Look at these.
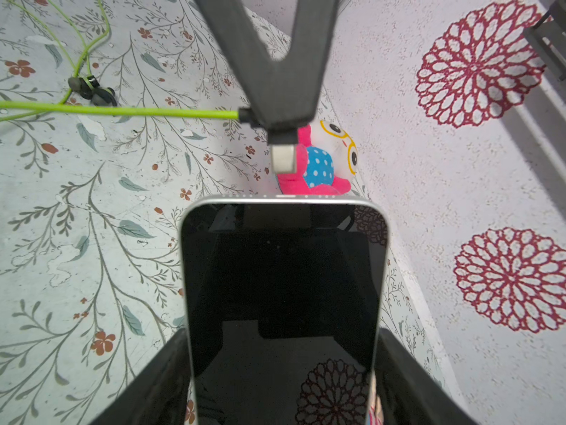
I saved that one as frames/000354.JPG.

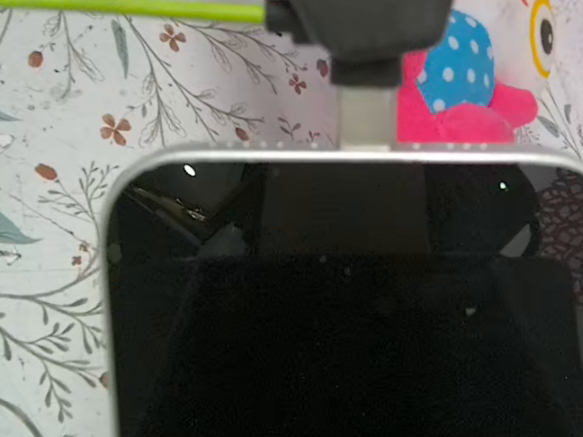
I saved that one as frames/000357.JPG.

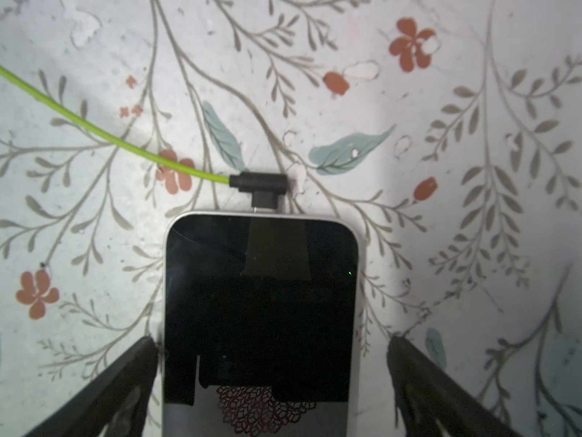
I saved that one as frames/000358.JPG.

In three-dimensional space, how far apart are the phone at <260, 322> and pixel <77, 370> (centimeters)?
8.2
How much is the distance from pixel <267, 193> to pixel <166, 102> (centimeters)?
5.0
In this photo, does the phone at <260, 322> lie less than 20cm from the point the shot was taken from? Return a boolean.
true
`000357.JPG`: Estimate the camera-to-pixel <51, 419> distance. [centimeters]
23.4
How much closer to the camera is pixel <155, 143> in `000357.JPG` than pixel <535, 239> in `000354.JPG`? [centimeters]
11.5
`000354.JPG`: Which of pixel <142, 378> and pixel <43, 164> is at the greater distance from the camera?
pixel <43, 164>
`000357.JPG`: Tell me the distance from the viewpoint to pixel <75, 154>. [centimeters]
27.2
